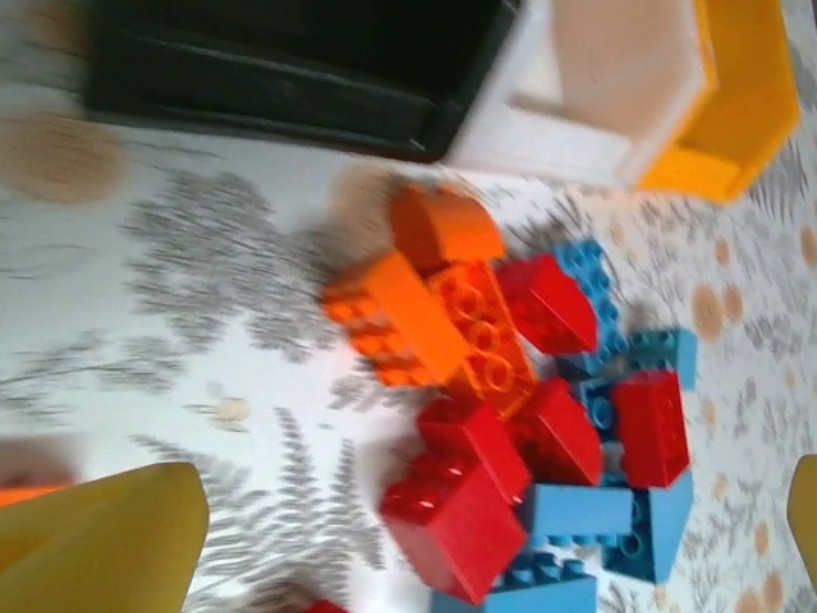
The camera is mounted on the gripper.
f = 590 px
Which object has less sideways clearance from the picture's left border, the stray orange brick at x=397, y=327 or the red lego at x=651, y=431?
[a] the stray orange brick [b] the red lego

[a] the stray orange brick

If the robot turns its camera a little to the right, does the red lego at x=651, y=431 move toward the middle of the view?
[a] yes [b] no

[a] yes

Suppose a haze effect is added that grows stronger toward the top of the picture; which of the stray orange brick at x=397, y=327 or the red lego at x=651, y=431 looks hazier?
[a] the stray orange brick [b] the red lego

[a] the stray orange brick

